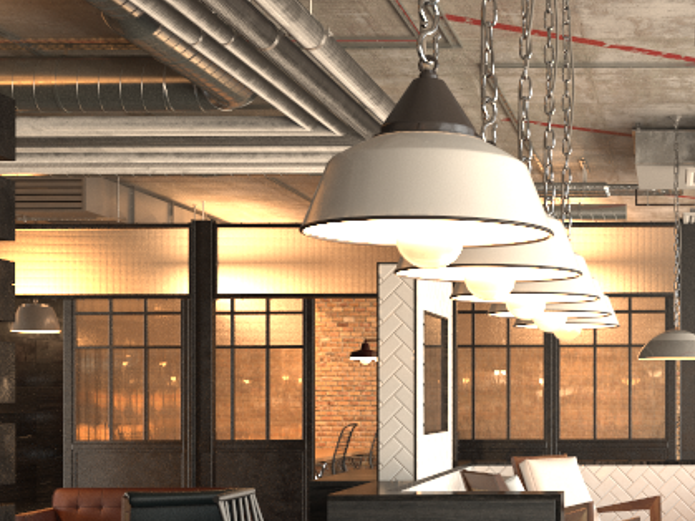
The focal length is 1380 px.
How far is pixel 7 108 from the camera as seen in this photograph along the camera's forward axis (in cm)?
716

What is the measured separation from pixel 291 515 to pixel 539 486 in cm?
378

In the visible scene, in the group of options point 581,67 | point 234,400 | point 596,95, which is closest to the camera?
point 581,67

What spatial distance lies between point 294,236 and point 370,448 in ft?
13.7

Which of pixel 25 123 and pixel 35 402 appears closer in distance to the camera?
pixel 25 123

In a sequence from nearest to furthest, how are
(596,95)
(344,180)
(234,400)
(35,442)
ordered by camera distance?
(344,180)
(596,95)
(234,400)
(35,442)

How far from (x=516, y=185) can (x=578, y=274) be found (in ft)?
2.62

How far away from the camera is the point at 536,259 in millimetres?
2526

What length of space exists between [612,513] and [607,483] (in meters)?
0.23

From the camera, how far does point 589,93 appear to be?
8.15 metres

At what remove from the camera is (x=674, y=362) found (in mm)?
11836

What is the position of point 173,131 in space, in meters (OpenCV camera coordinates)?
(-0.88, -0.67, 7.86)

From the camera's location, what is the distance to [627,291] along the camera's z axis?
10983mm

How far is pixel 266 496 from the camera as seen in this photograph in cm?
1257

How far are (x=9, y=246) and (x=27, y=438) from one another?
257 inches

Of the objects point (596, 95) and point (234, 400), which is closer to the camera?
point (596, 95)

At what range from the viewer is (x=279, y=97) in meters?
6.92

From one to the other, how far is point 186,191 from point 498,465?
13.1 ft

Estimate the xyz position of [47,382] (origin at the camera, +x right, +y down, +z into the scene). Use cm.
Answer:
(-367, 159, 1877)

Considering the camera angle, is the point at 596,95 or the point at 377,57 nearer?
the point at 377,57

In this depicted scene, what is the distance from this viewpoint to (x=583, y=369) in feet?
39.5

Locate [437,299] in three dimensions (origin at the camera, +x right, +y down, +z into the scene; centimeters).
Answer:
(58, 25, 898)

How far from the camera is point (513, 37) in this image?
22.9 feet
